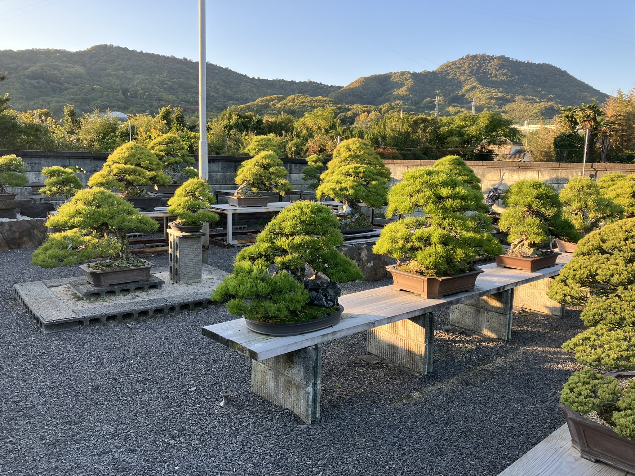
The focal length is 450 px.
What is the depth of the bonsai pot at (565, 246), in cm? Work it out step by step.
Opposite edges: (554, 240), (576, 246)
Physical size: about 29.3 cm
Size in the image = sqrt((576 - 554)^2 + (246 - 240)^2) = 23 px
Distance from the camera = focal length * physical size / size in the image = 450 * 29.3 / 23 = 573.3 cm
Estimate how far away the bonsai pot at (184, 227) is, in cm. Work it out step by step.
Opposite edges: (168, 224), (202, 227)
Physical size: about 41.2 cm
Size in the image = sqrt((202 - 168)^2 + (227 - 224)^2) = 34 px
Distance from the camera = focal length * physical size / size in the image = 450 * 41.2 / 34 = 545.3 cm
